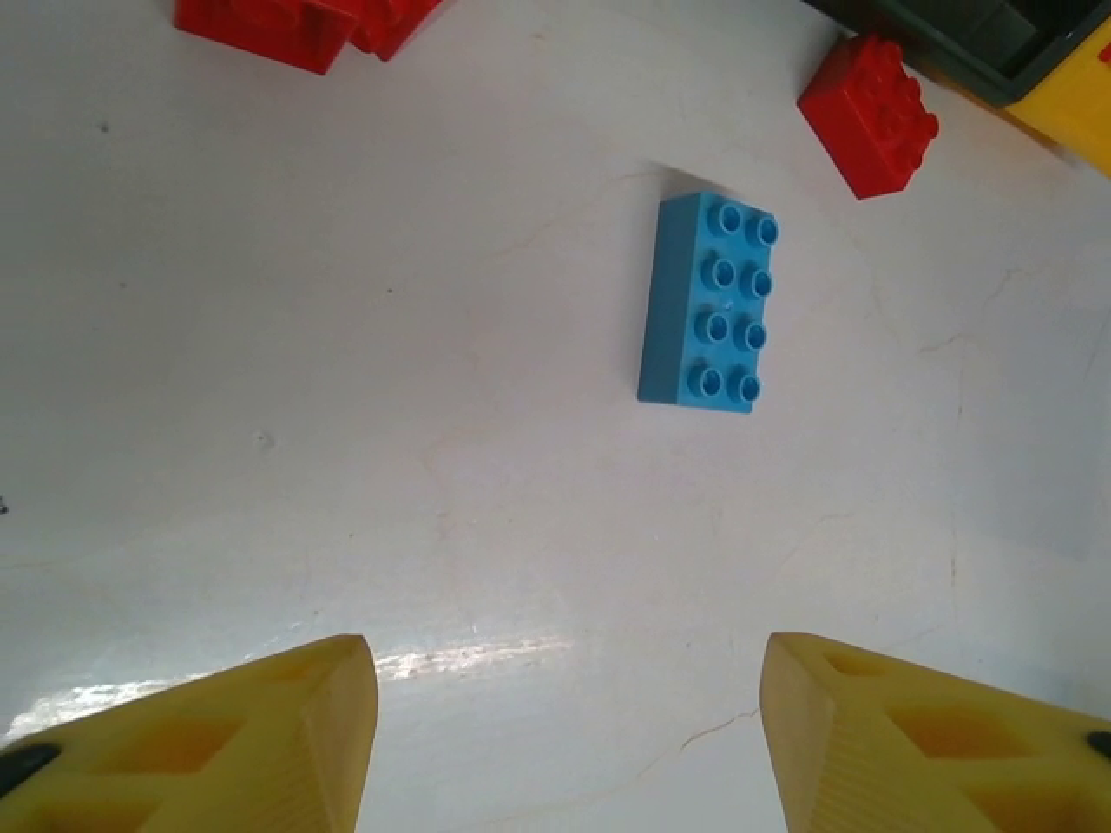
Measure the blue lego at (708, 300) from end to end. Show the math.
Physical size ≈ 6.4 cm
Edges: (696, 408), (721, 195)
Size in pixels = sqrt((721 - 696)^2 + (408 - 195)^2) = 214 px
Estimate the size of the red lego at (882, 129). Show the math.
Physical size ≈ 5.3 cm
Edges: (831, 50), (912, 176)
Size in pixels = sqrt((912 - 831)^2 + (176 - 50)^2) = 150 px
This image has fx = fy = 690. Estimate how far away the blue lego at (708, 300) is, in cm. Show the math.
Depth = focal length * physical size / size in pixels = 690 * 6.4 / 214 = 20.6 cm
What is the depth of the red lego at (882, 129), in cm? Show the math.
Depth = focal length * physical size / size in pixels = 690 * 5.3 / 150 = 24.4 cm
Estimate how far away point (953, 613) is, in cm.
32.5
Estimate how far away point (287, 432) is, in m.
0.161
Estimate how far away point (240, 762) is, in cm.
6.1
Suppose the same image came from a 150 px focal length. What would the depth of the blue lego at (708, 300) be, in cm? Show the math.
Depth = focal length * physical size / size in pixels = 150 * 6.4 / 214 = 4.5 cm
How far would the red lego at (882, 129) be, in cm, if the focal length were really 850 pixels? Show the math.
Depth = focal length * physical size / size in pixels = 850 * 5.3 / 150 = 30.0 cm
